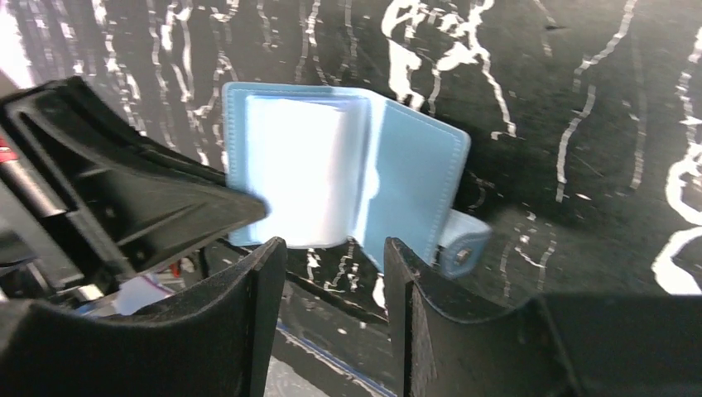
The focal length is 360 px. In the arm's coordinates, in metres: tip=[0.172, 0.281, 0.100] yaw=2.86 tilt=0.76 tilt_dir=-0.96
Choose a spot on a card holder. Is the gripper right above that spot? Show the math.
Card holder: pixel (349, 161)
Where the gripper would land: (404, 195)
Gap right in the picture ≈ -0.037 m
Gap up in the picture ≈ 0.012 m
Picture right, in the arm's axes = (cos(yaw), sin(yaw)) = (cos(2.86), sin(2.86)) = (-0.961, 0.278)
Picture up, in the arm's axes = (-sin(yaw), cos(yaw)) = (-0.278, -0.961)
Move = gap right × picture right + gap up × picture up = -0.037 × (-0.961, 0.278) + 0.012 × (-0.278, -0.961) = (0.032, -0.022) m
Target = tip + move = (0.172, 0.281) + (0.032, -0.022) = (0.204, 0.259) m
Distance to move = √(0.032² + (-0.022)²) = 0.039 m
Lined up (within 0.02 m)? 0.039 ≥ 0.02, so no
